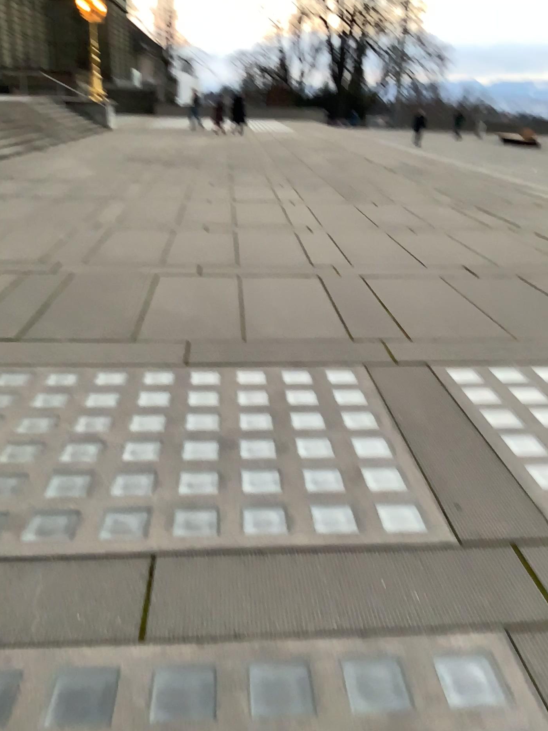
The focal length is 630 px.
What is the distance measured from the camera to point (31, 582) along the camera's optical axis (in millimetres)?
2072

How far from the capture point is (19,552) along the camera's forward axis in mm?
2187

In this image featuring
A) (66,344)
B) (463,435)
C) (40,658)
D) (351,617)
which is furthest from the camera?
(66,344)

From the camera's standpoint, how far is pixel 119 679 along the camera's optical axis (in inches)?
68.2

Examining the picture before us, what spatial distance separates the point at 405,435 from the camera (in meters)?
3.02

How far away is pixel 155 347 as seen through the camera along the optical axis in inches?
156

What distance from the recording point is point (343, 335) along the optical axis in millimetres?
4277

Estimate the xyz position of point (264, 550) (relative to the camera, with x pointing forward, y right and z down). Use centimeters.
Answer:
(221, -4, 65)

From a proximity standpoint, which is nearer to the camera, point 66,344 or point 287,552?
point 287,552

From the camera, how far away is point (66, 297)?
4786 millimetres

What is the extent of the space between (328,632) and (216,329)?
266 cm

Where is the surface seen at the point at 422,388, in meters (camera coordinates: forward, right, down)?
(3.53, 0.84, 0.13)

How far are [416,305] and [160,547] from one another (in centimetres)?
319

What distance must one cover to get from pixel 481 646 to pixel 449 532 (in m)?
0.52

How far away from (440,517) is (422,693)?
811 mm

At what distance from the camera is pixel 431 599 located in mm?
2049

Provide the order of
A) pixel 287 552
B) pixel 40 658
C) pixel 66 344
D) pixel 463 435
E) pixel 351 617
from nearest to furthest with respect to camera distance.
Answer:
1. pixel 40 658
2. pixel 351 617
3. pixel 287 552
4. pixel 463 435
5. pixel 66 344

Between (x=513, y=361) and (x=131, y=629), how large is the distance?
114 inches

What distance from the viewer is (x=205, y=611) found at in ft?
6.46

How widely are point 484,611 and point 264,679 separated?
75 cm

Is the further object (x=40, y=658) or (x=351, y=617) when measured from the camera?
(x=351, y=617)

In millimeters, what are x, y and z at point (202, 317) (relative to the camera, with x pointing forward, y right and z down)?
(4491, -516, -344)

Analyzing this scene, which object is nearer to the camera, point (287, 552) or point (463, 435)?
point (287, 552)
